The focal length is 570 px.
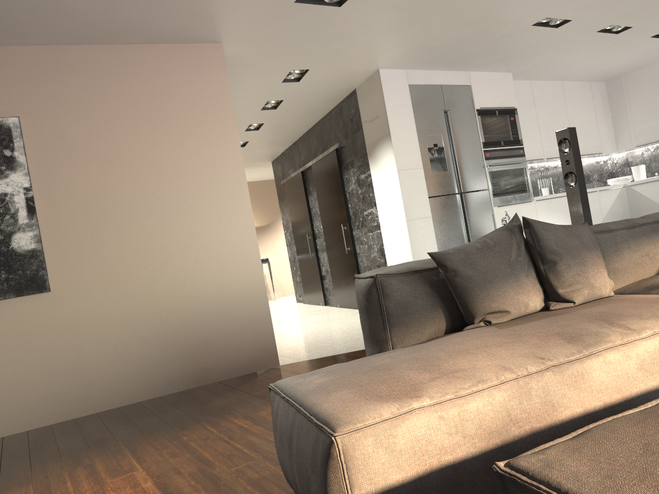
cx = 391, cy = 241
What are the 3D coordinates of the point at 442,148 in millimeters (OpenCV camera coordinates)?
(541, -987, 6037)

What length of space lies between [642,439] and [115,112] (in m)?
4.04

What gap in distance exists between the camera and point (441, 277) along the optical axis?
227cm

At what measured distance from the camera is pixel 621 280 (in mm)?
2630

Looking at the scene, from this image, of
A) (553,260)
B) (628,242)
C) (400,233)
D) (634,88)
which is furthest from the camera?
(634,88)

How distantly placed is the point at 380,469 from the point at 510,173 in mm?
5562

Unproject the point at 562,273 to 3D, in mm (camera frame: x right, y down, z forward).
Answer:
(660, 125, 2194)

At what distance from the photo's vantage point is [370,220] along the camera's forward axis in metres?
6.43

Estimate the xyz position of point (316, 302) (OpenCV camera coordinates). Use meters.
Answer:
(-1.15, 0.94, 8.68)

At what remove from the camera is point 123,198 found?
3958 millimetres

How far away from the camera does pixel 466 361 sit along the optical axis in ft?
5.41

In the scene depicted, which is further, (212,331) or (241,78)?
(241,78)

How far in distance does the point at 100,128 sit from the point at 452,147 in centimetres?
347

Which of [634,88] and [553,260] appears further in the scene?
[634,88]

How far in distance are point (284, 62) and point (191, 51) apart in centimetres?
95

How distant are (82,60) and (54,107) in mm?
381

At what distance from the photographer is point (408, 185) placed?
572 centimetres

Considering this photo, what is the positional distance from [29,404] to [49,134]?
5.84ft

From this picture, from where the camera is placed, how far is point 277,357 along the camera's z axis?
432cm

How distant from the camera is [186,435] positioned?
2876mm

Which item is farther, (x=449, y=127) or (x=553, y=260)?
(x=449, y=127)

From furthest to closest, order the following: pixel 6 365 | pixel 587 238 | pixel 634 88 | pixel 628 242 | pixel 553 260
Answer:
1. pixel 634 88
2. pixel 6 365
3. pixel 628 242
4. pixel 587 238
5. pixel 553 260

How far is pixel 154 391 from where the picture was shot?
3.95 metres
